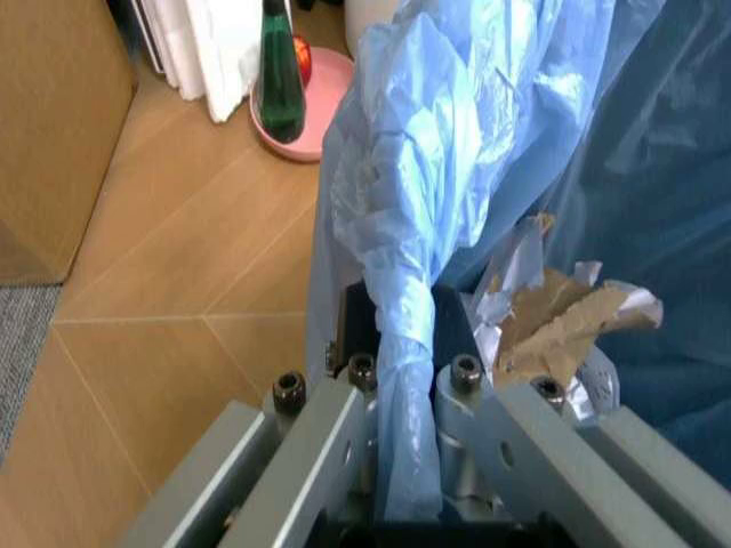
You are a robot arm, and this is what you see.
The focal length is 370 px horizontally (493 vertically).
Nearer to camera: the surface at (x=218, y=339), or the surface at (x=618, y=313)?
surface at (x=618, y=313)
Under 33cm from the camera, the surface at (x=610, y=187)?
Yes
Tell me which of the surface at (x=489, y=27) and the surface at (x=619, y=97) sits nearer to the lens.
surface at (x=489, y=27)
Check if the surface at (x=699, y=168) is closer to camera than the surface at (x=567, y=187).
Yes
Compute the norm of the vector from the surface at (x=610, y=187) to the surface at (x=699, y=168). Give it in cm. Roughly is fine. Leave out the unit.
4
Tell me the distance between the surface at (x=619, y=97) and the surface at (x=567, y=187). Give it in cm. Roughly is fine. Leave out the unit.
4
